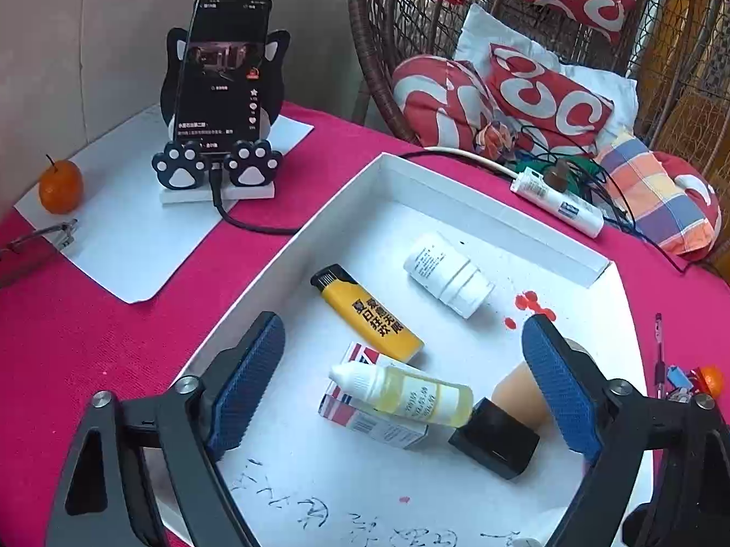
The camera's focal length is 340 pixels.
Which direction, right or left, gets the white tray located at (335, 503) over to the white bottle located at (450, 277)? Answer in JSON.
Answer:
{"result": "right"}
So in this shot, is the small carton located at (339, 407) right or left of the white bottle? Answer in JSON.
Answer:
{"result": "left"}
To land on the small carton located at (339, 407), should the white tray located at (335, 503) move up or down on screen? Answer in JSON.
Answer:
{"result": "up"}
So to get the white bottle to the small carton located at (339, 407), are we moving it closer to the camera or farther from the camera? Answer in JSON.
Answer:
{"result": "closer"}
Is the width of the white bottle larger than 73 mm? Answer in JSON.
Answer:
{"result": false}
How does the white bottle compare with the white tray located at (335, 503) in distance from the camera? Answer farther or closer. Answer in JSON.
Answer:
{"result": "farther"}
